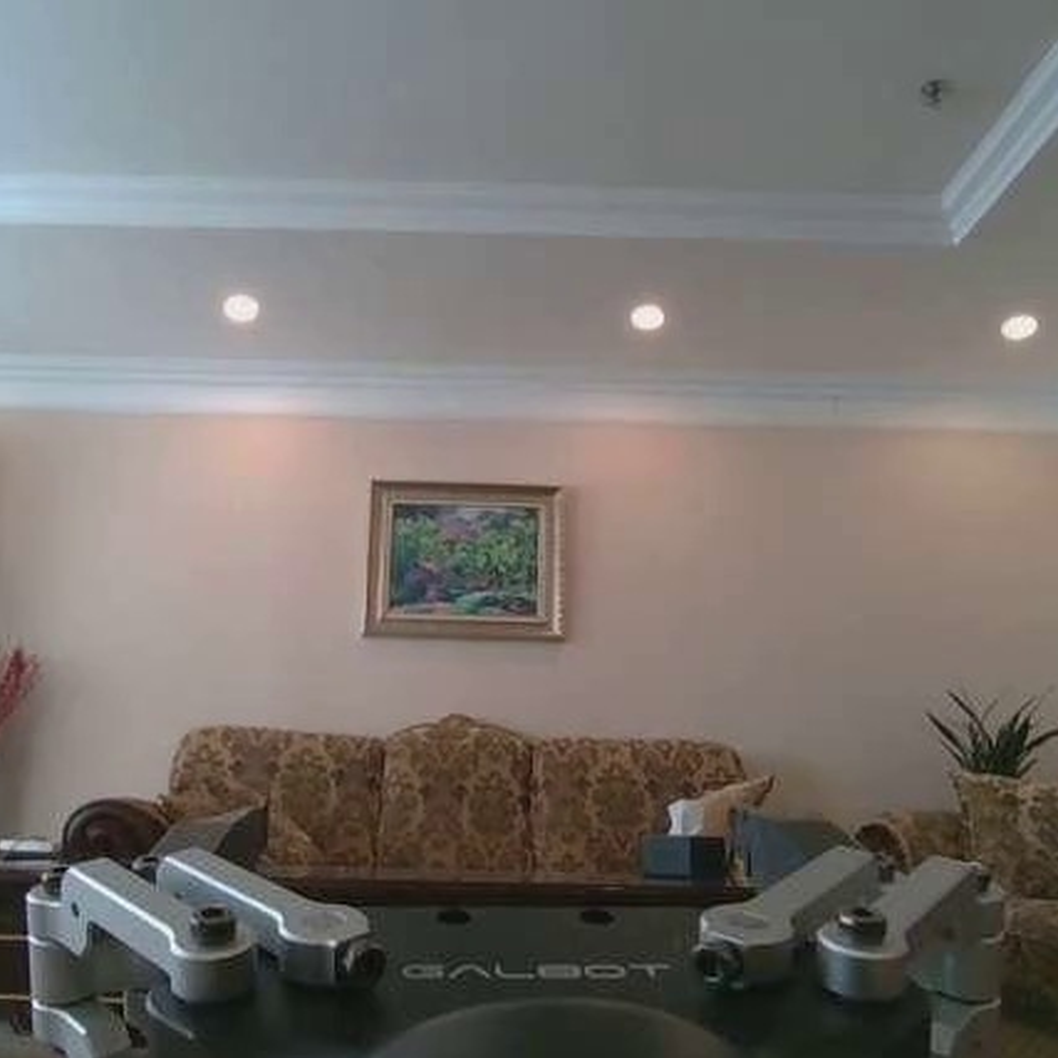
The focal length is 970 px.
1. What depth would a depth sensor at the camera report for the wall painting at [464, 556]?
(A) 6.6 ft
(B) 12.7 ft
B
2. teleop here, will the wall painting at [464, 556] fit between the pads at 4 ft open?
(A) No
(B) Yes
B
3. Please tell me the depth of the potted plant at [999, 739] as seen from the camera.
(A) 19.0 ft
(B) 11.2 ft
B
